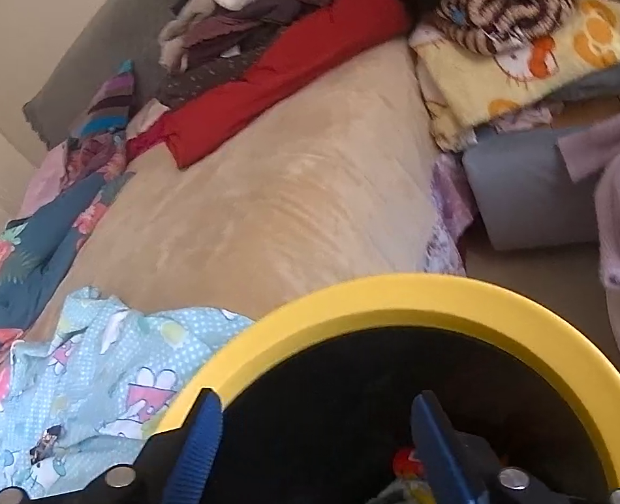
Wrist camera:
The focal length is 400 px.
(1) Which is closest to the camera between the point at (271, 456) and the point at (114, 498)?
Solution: The point at (114, 498) is the nearer one.
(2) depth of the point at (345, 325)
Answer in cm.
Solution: Roughly 21.5cm.
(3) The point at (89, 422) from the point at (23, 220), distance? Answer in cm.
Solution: ~87.6cm
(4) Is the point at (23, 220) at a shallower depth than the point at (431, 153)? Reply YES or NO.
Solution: NO
